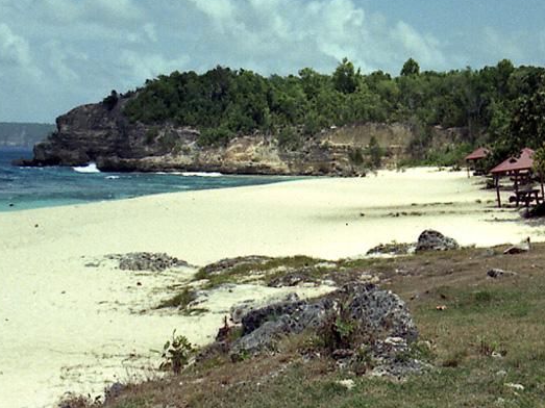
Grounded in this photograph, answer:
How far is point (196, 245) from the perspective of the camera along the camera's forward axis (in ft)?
94.5

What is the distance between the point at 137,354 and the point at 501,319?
6507 mm

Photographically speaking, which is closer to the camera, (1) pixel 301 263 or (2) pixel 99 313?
(2) pixel 99 313

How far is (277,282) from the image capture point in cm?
1896

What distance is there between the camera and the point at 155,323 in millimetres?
16150

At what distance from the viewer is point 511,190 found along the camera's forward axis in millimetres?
49746

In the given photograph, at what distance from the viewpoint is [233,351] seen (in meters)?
11.7

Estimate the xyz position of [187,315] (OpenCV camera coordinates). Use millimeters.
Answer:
(-1848, 2420, 16587)

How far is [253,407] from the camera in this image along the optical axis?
8.16 meters

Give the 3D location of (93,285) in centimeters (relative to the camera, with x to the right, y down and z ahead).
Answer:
(-483, 219, 2061)

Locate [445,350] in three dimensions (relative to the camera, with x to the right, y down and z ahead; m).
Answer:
(2.13, 1.79, 9.36)

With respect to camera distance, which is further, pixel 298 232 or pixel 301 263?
pixel 298 232

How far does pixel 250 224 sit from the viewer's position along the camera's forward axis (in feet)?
118

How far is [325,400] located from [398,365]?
4.27 ft

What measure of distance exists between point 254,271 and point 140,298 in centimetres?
373

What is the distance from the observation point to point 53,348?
47.1 ft

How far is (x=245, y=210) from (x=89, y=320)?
26718 mm

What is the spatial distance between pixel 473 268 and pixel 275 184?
175 ft

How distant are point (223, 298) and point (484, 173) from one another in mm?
37556

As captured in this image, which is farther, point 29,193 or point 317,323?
point 29,193

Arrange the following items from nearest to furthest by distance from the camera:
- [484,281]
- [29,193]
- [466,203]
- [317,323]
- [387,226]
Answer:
[317,323]
[484,281]
[387,226]
[466,203]
[29,193]

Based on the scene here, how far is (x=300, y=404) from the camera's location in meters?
8.00

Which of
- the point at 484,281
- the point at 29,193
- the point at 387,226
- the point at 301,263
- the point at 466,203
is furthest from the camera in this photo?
the point at 29,193
